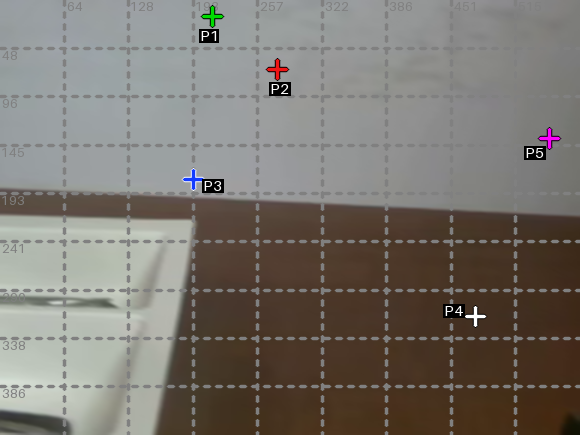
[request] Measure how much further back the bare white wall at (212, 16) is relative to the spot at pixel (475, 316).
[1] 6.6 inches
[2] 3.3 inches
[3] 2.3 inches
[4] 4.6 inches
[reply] 2
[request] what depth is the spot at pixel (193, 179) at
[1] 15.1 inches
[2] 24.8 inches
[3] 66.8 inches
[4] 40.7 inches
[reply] 2
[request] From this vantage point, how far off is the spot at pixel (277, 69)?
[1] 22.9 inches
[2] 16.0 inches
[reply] 1
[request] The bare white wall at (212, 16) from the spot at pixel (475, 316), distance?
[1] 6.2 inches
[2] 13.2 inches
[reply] 2
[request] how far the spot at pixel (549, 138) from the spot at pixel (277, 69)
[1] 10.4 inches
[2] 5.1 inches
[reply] 1
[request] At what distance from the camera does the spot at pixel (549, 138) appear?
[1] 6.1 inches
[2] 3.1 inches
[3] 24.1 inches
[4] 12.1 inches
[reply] 3
